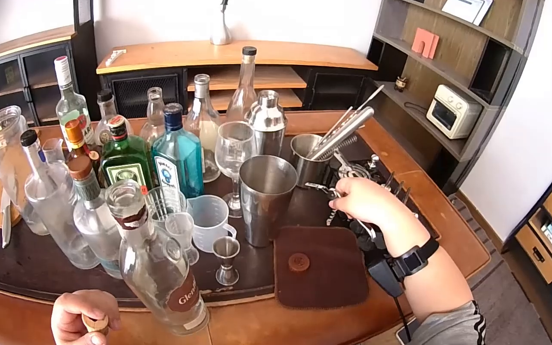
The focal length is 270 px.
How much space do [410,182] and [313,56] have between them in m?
1.18

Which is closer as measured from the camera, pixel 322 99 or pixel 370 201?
pixel 370 201

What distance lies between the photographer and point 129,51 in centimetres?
130.3

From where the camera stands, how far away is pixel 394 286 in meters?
0.35

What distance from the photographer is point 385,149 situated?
80.2 centimetres

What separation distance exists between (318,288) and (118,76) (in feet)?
4.67

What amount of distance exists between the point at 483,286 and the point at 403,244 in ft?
5.71

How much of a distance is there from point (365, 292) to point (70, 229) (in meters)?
0.54

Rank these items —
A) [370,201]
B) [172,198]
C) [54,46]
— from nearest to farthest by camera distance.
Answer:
1. [370,201]
2. [172,198]
3. [54,46]

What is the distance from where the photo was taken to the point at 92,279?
1.256ft

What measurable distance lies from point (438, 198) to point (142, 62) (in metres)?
1.49

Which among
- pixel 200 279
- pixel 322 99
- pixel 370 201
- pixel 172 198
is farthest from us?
pixel 322 99

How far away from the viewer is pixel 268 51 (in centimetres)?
157.9

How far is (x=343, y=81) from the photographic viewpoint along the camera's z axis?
170.7 centimetres

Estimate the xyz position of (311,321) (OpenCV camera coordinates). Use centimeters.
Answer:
(5.7, 25.4, 39.6)

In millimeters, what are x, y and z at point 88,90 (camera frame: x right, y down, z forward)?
(-1194, -474, 1302)

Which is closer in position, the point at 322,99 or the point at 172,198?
the point at 172,198

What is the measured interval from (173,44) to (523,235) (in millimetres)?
2678

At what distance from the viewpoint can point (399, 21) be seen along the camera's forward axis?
1.85 metres

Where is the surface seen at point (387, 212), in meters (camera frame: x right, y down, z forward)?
(0.166, 0.063, 0.371)

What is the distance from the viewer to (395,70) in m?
1.99

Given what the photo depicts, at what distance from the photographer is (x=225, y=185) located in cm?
60.0
